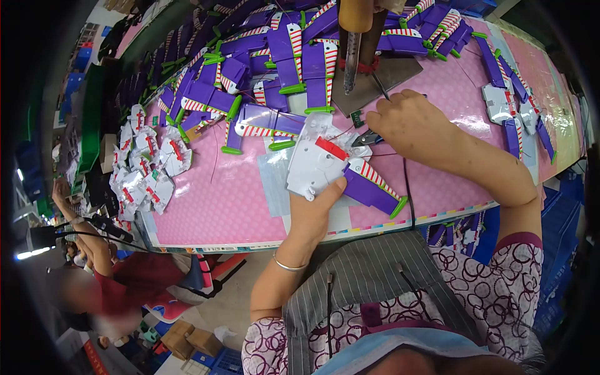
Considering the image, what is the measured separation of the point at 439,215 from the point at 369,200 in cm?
13.9

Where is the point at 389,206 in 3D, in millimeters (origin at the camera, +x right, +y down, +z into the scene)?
(132, 23, 282)

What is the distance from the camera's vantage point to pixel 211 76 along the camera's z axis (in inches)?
10.33

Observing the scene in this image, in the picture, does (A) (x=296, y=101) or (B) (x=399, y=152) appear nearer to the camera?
(B) (x=399, y=152)

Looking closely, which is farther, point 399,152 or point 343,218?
point 343,218

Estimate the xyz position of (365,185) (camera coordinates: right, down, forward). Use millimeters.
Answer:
(83, -9, 261)

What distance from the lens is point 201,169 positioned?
1.148ft

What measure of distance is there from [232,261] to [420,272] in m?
1.02

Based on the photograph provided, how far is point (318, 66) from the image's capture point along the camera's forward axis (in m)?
0.24

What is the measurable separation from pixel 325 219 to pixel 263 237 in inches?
6.19

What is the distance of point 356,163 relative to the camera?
24.7 centimetres

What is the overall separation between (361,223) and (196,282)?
34.20 inches

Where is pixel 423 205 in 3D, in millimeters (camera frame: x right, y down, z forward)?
(196, 22, 277)

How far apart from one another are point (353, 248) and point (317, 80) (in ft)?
0.87

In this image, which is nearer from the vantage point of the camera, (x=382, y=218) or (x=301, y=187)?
(x=301, y=187)

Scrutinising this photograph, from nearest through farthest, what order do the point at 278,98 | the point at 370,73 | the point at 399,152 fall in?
the point at 399,152, the point at 370,73, the point at 278,98

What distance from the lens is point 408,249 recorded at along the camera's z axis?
0.797ft

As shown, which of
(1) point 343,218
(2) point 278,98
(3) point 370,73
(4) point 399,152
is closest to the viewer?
(4) point 399,152

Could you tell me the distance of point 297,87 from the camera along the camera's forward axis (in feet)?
0.85

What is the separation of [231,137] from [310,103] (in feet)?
0.50

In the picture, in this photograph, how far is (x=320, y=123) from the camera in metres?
0.23

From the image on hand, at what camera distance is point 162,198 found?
0.38 m

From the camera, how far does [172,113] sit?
30.2cm
